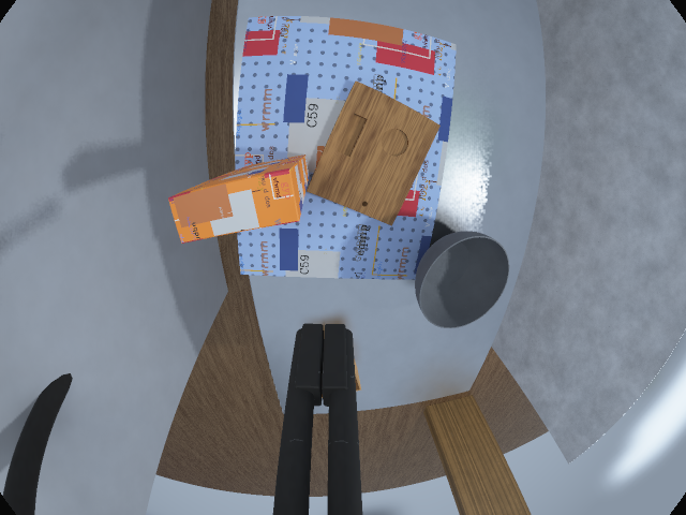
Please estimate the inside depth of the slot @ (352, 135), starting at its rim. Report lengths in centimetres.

0.6

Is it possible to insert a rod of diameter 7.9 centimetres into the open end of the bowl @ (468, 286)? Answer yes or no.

yes

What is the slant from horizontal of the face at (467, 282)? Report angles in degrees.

49

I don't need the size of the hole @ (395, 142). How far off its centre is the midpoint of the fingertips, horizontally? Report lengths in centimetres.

13.2

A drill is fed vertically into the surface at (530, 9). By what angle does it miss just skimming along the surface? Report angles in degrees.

90

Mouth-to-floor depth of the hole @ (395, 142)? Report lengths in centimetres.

0.4

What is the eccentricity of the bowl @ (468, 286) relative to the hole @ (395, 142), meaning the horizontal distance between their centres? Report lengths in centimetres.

21.8

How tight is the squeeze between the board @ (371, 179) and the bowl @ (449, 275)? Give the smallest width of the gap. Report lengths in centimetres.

6.3

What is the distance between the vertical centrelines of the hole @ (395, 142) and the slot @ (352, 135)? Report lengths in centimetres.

5.9

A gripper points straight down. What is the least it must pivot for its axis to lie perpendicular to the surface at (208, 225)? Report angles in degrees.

0

